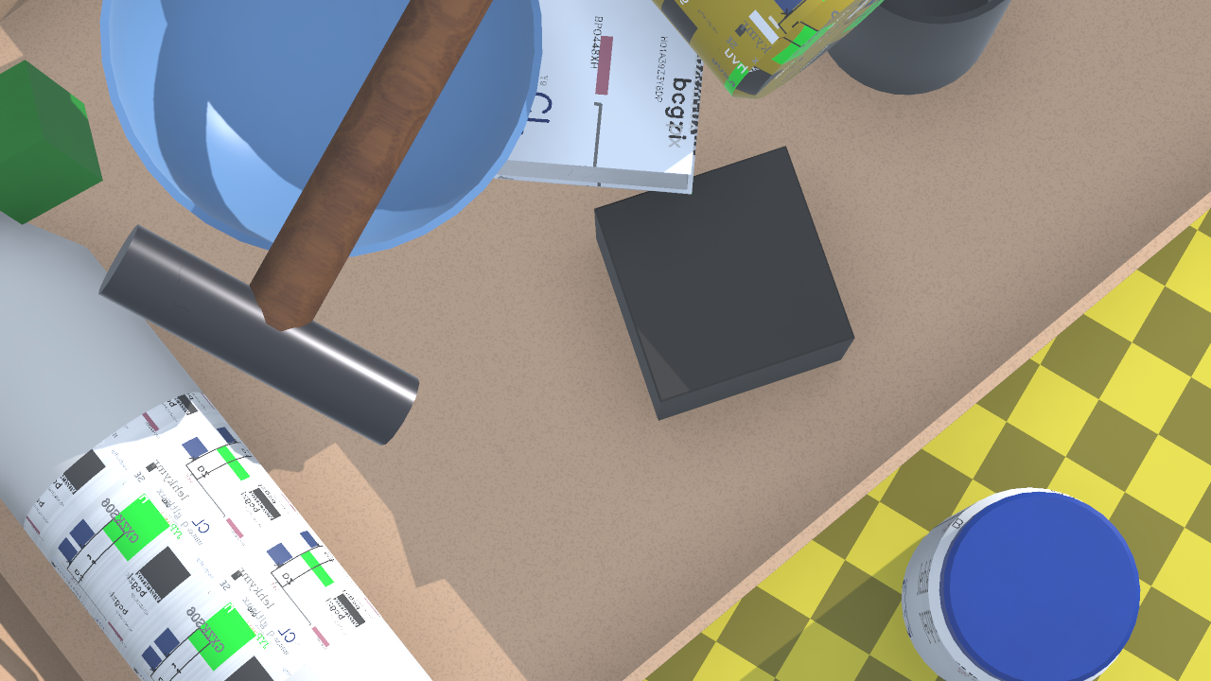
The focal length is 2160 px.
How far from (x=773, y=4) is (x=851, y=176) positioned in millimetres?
181

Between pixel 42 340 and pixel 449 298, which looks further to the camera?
pixel 449 298

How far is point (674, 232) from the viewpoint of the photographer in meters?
0.862

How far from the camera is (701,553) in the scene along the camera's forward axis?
0.900 m

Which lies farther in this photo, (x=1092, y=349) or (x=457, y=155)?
(x=1092, y=349)

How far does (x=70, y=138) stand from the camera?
0.848 m

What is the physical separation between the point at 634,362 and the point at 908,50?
0.173m

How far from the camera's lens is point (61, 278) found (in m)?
0.845

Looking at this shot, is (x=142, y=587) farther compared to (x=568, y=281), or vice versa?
(x=568, y=281)

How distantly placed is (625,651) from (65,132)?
30.8cm

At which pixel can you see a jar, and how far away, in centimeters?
[1022,590], 79.3 centimeters

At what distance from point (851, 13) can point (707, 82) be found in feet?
0.506

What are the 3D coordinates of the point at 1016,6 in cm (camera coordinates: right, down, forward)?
(17.8, -14.5, 93.7)

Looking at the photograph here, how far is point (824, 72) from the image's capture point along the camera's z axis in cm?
93.3

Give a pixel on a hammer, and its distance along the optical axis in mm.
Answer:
(312, 245), 731 mm

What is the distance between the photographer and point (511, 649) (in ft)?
2.934

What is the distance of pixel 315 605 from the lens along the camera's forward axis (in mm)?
822

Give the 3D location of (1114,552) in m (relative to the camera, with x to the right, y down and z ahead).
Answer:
(0.187, 0.078, 0.795)

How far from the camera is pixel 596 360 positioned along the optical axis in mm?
913
